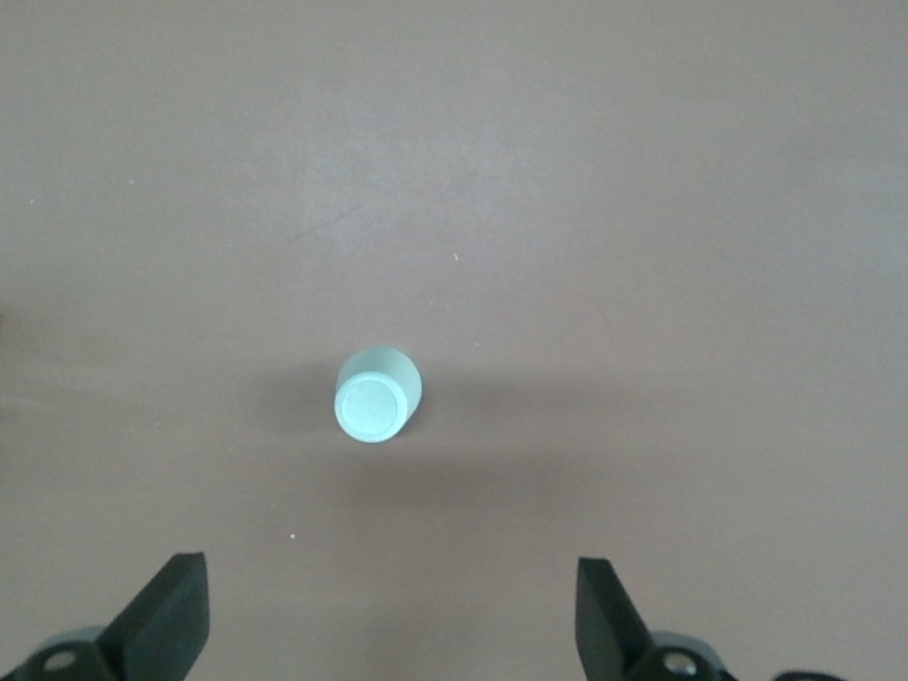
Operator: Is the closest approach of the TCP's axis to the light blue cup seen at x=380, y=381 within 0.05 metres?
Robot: yes
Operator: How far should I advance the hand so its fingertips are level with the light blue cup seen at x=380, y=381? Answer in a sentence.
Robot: Measured along the approach axis, the fingertips are short of the light blue cup seen at x=380, y=381 by 31.7 centimetres.
